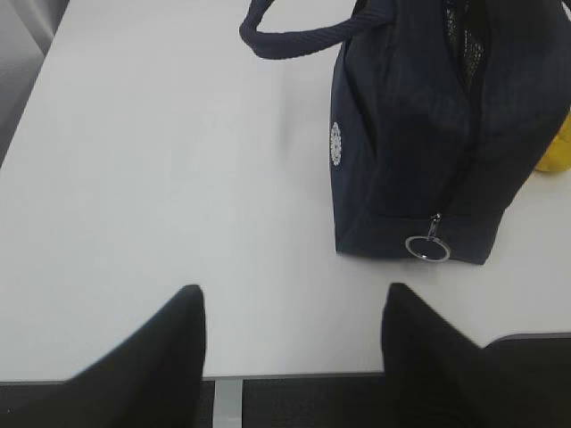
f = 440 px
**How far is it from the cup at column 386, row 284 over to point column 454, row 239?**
No cup in view, so I can't say.

